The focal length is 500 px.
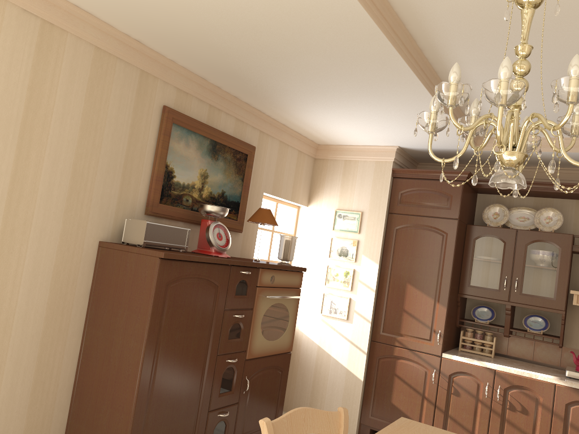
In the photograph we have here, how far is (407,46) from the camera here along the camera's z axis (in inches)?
99.4

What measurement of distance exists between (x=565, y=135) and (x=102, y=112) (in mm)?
3217

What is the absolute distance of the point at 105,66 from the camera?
108 inches

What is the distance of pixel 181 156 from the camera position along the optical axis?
3.26 m

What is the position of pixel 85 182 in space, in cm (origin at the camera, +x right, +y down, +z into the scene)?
(-109, -19, 269)

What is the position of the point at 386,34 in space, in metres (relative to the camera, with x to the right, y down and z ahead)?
(0.45, -0.84, 2.32)

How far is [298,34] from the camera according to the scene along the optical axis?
2.45 meters

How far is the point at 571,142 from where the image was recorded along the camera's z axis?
1.46 m

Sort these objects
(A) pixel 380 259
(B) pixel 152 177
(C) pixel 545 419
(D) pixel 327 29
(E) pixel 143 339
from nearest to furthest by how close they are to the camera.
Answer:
1. (D) pixel 327 29
2. (E) pixel 143 339
3. (B) pixel 152 177
4. (C) pixel 545 419
5. (A) pixel 380 259

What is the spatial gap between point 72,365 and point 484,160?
360 cm

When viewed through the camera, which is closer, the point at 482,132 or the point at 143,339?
the point at 482,132

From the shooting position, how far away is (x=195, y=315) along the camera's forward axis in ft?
9.27

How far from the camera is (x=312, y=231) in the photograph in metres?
4.72

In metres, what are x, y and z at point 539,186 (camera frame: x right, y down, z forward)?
(2.03, -0.25, 4.07)

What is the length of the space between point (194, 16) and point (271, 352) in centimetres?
224

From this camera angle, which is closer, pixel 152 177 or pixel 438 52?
pixel 438 52

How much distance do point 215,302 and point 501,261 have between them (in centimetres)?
251

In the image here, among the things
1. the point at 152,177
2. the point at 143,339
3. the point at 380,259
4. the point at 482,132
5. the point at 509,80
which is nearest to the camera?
the point at 509,80

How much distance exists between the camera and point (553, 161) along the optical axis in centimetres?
125

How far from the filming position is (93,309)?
2.74 metres

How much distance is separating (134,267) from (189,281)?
0.30 metres

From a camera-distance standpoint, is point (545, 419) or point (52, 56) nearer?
point (52, 56)

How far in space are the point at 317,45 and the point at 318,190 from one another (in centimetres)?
229
